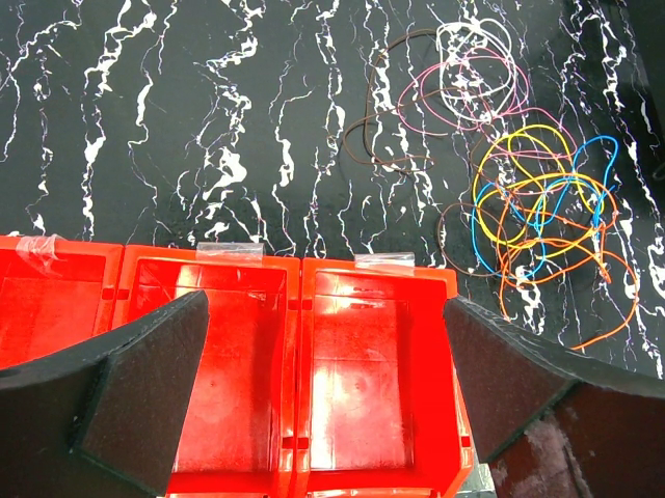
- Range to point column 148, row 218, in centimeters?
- 36.0 centimeters.
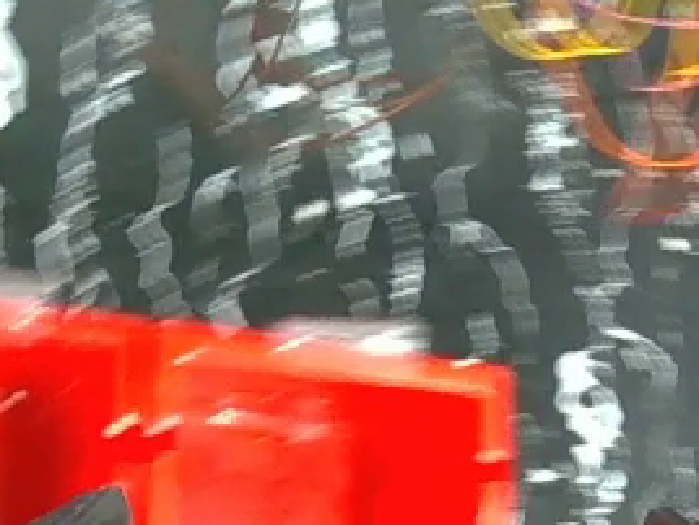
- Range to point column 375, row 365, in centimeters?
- 31.2 centimeters.
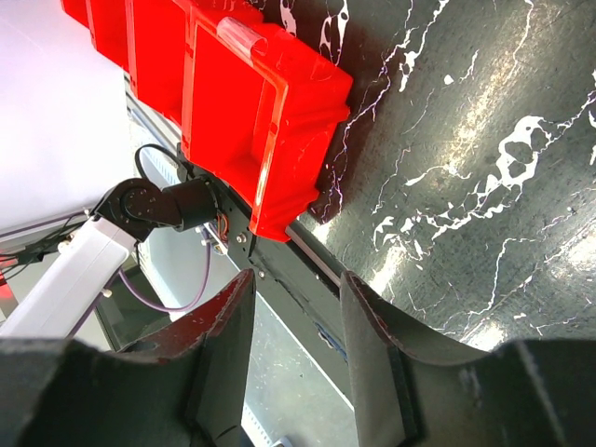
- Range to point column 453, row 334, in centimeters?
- 29.2 centimeters.
